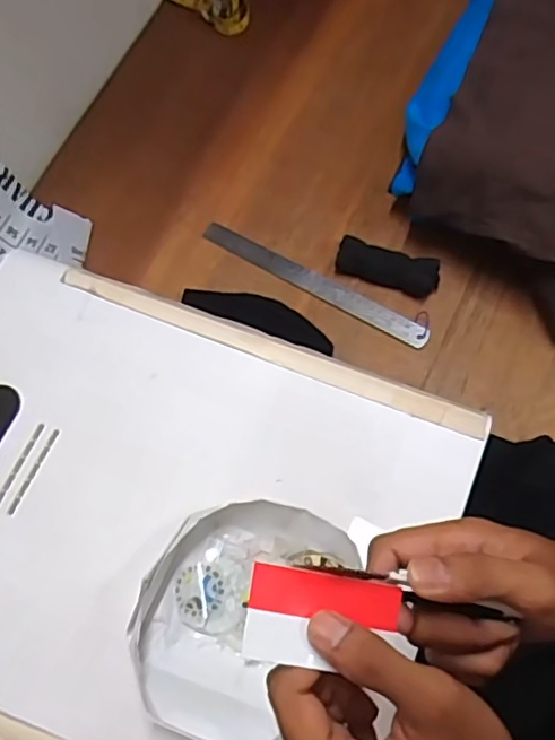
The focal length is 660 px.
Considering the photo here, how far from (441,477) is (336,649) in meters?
0.326

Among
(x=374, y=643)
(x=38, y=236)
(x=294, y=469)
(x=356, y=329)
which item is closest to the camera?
(x=374, y=643)

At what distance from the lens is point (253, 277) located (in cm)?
86.0

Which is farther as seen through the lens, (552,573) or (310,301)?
(310,301)

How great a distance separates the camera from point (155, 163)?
93.4 cm

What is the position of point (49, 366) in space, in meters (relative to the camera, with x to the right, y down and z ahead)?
(-0.209, -0.002, 0.633)

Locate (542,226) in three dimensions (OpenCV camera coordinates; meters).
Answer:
(0.298, -0.161, 0.739)

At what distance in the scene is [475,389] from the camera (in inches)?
30.55

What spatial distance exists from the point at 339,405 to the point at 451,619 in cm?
29.8

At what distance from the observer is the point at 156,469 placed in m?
0.587

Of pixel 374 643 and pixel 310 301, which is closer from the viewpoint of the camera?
pixel 374 643

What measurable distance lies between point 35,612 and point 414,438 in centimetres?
35.0

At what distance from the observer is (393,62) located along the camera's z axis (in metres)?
1.048

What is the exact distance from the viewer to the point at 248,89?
98.2cm

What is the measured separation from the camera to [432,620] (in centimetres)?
30.9

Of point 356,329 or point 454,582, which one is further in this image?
point 356,329

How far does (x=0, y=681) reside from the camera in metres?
0.524

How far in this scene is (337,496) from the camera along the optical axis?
1.879 ft

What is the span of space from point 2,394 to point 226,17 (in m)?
0.715

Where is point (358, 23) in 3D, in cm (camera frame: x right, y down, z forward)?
(12.6, -52.3, 104.3)

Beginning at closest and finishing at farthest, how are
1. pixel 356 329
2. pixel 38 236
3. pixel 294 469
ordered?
1. pixel 294 469
2. pixel 356 329
3. pixel 38 236

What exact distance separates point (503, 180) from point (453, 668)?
0.587 meters

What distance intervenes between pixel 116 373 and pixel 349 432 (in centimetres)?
22.0
